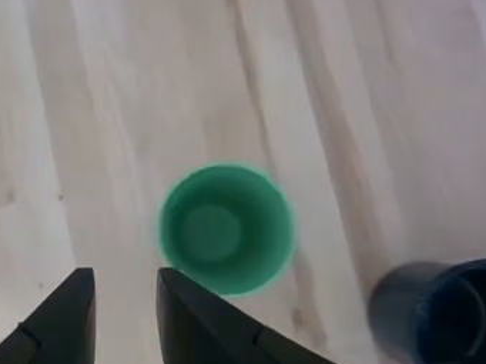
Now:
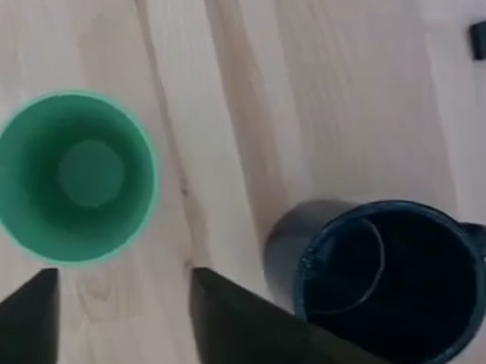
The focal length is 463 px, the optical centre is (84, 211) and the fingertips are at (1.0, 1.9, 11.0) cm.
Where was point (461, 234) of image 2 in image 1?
out of view
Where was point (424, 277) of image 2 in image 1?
out of view
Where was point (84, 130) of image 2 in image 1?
[208, 198]
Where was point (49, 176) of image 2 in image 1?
[178, 234]
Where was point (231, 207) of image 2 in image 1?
[336, 267]
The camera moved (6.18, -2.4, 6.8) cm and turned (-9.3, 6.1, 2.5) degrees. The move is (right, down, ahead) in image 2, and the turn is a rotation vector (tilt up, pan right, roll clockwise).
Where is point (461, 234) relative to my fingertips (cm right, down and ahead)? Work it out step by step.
Same point in image 1: out of view, so can't triangulate
Depth ≈ 24.3 cm
Right of the camera ≈ 20.0 cm
Down from the camera ≈ 1.2 cm
Offset = (right, down, depth) - fingertips = (20.0, 1.2, 24.3) - (1.0, 1.9, 11.0) = (19.0, -0.7, 13.3) cm
Would closing now pinch that exact spot? no
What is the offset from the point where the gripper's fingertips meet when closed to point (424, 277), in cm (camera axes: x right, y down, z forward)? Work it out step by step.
Same point in image 1: out of view, so can't triangulate
Depth ≈ 28.1 cm
Right of the camera ≈ 20.9 cm
Down from the camera ≈ 4.0 cm
Offset = (right, down, depth) - fingertips = (20.9, 4.0, 28.1) - (1.0, 1.9, 11.0) = (19.9, 2.1, 17.1) cm
Would closing now pinch that exact spot? no
